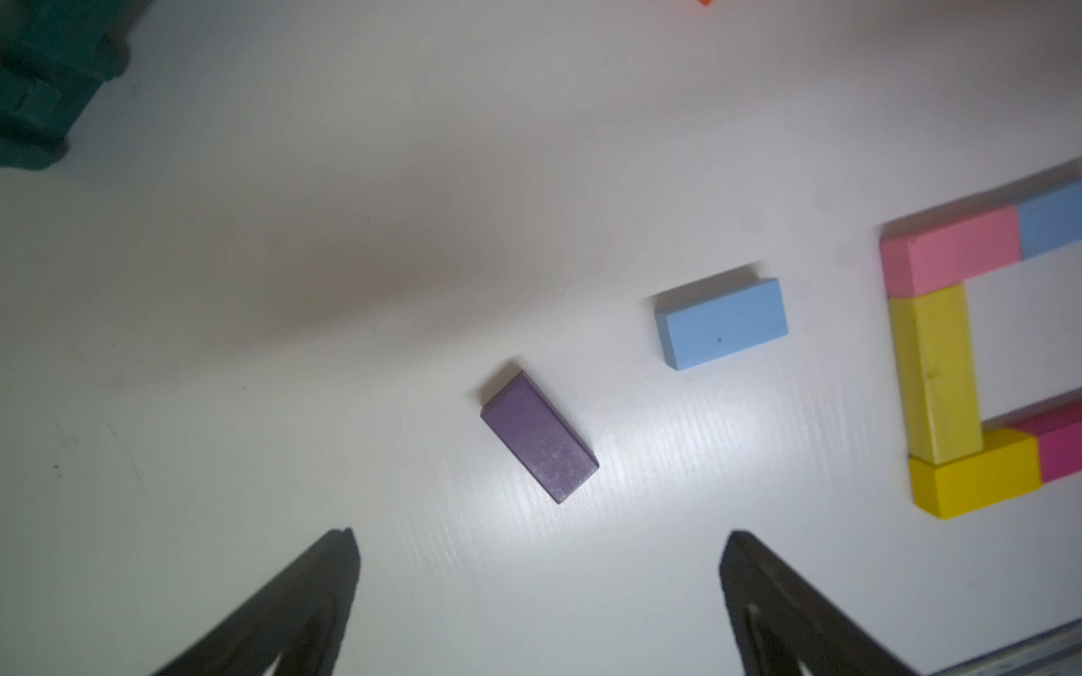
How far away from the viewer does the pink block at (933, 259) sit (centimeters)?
~19.0 centimeters.
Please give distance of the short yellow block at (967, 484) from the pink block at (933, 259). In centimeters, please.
~12.0 centimeters.
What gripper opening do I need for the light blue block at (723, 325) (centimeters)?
~2.8 centimeters.
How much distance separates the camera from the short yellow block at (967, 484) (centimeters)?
~20.7 centimeters.
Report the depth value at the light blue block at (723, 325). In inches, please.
~7.3 inches.
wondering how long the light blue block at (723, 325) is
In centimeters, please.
~6.2 centimeters.
